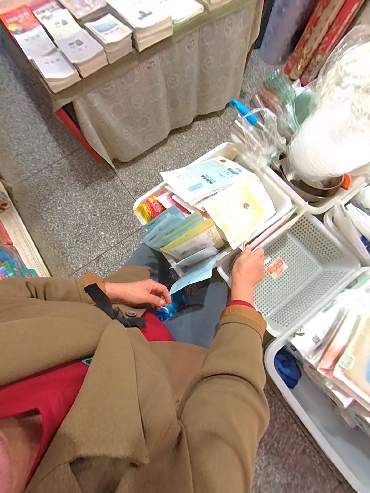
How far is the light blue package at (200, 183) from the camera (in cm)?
59.6
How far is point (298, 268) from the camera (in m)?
0.518
